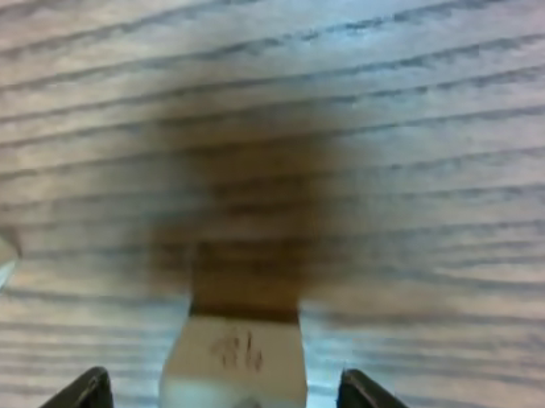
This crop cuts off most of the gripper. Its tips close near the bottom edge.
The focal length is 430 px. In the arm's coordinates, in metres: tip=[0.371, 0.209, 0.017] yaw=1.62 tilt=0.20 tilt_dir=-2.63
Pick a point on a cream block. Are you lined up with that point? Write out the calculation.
Cream block: pixel (235, 395)
Going straight down, the gripper lands at: (221, 392)
Offset right in the picture ≈ 0.004 m
Offset up in the picture ≈ 0.006 m
Picture right, in the arm's axes = (cos(yaw), sin(yaw)) = (cos(1.62), sin(1.62)) = (-0.049, 0.999)
Picture up, in the arm's axes = (-sin(yaw), cos(yaw)) = (-0.999, -0.049)
Move = offset right × picture right + offset up × picture up = 0.004 × (-0.049, 0.999) + 0.006 × (-0.999, -0.049) = (-0.006, 0.004) m
Target = tip + move = (0.371, 0.209) + (-0.006, 0.004) = (0.365, 0.213) m
Distance to move = √((-0.006)² + 0.004²) = 0.007 m
Lined up (within 0.02 m)? 0.007 < 0.02, so yes
